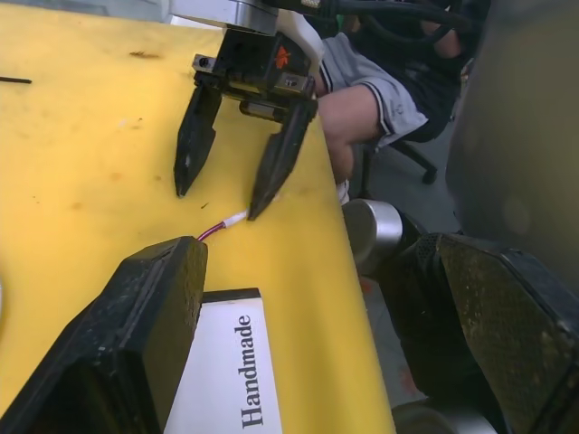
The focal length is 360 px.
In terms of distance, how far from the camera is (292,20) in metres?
0.194

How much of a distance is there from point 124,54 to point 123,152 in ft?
0.476

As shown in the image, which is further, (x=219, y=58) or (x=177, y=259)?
(x=219, y=58)

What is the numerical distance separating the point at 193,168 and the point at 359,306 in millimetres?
131

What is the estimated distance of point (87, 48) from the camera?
0.328 m

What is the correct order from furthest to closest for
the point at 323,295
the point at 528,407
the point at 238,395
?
1. the point at 323,295
2. the point at 238,395
3. the point at 528,407

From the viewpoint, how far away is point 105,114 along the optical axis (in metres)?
0.269

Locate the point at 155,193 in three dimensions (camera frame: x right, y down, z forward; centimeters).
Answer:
(-8.4, -1.5, 22.4)

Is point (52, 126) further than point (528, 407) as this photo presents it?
Yes

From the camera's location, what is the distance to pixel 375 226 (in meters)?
0.407

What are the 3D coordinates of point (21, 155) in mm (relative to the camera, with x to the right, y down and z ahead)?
(-174, -39, 229)

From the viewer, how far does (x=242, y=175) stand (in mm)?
245

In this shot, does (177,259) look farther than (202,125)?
No

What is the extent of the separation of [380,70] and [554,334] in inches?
40.24

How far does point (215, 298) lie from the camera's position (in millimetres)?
180

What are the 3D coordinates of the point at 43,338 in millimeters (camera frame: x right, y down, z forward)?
(-111, 55, 159)

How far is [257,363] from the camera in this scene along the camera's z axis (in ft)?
0.528

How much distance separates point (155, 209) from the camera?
216 mm

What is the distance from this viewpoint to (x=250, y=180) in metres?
0.244

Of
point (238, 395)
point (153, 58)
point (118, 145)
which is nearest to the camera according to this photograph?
point (238, 395)

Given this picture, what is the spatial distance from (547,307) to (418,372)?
0.313 meters

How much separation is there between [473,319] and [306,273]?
124 millimetres

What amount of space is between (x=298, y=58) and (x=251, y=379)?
0.174m
